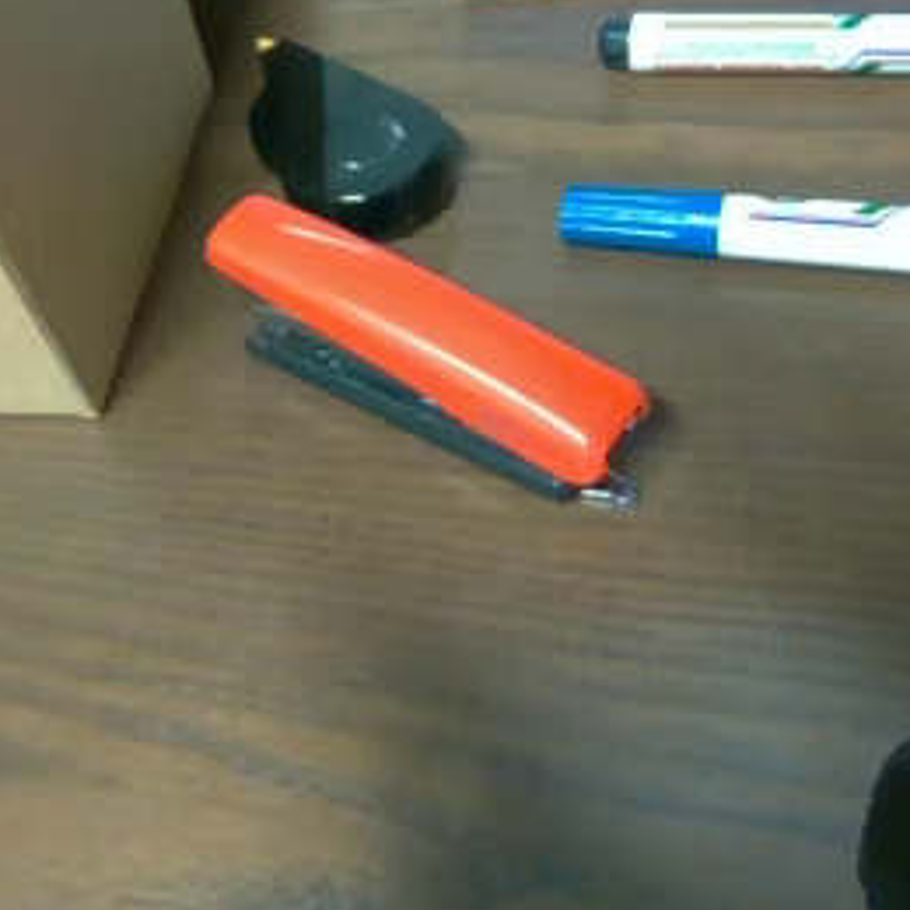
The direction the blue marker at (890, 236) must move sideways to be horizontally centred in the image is left.
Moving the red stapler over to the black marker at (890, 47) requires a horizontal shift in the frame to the right.
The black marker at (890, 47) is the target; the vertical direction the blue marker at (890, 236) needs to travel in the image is up.
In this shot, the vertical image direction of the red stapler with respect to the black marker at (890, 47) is down.
